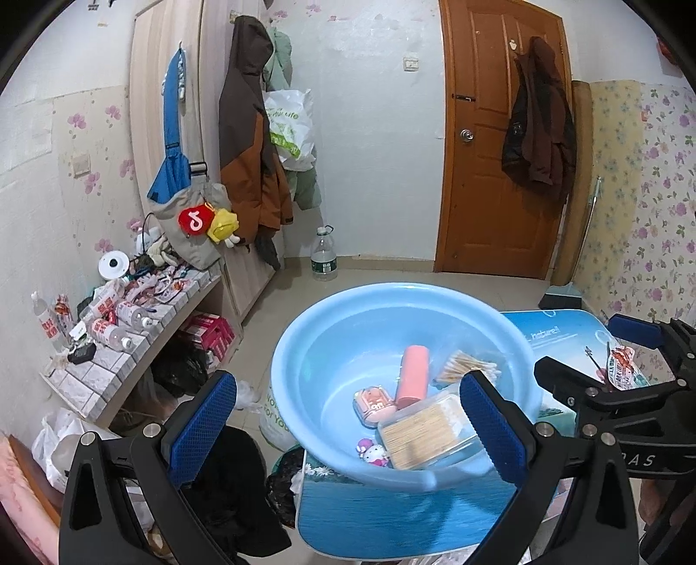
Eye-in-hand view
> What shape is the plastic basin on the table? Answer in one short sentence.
The basin is round.
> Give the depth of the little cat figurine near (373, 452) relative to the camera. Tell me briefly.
Depth: 0.225m.
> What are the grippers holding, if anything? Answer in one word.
Nothing
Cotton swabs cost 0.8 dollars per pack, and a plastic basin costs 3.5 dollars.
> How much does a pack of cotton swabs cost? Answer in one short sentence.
A pack of cotton swabs costs 0.8 dollars.
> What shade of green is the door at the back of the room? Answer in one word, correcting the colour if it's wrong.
Brown
